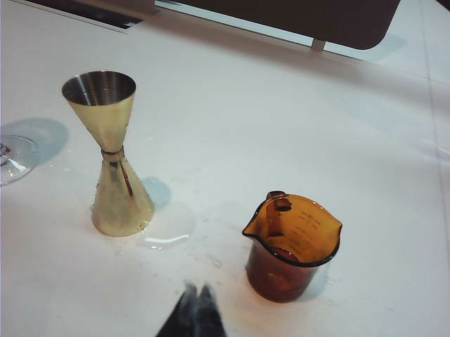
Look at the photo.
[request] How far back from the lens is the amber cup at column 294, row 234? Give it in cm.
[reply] 25.4 centimeters
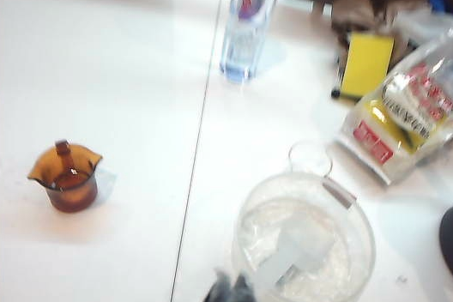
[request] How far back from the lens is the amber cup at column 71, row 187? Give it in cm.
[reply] 40.3 centimeters
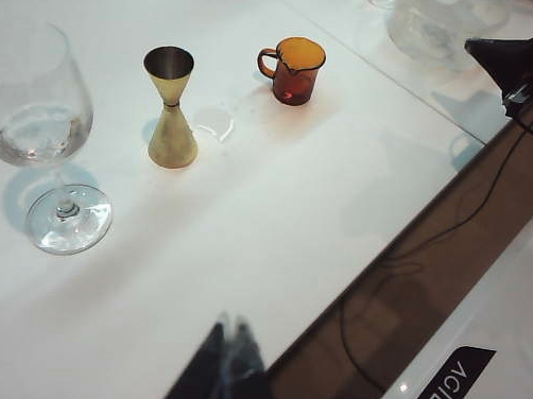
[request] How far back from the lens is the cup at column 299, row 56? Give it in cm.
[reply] 57.3 centimeters
